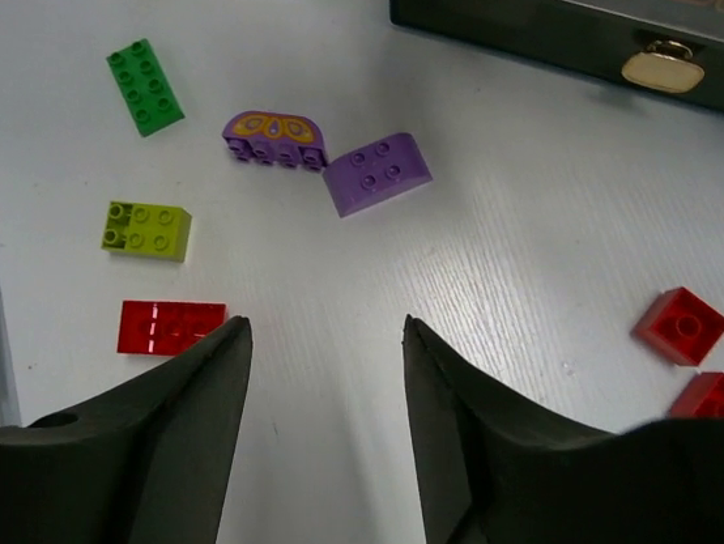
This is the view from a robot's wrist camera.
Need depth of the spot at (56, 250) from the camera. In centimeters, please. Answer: Roughly 33.4 centimeters.
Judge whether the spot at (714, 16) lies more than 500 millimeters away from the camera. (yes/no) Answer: no
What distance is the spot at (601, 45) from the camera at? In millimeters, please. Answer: Approximately 299 millimeters.
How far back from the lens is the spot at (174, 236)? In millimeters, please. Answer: Approximately 312 millimeters.
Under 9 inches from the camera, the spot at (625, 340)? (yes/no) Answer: no
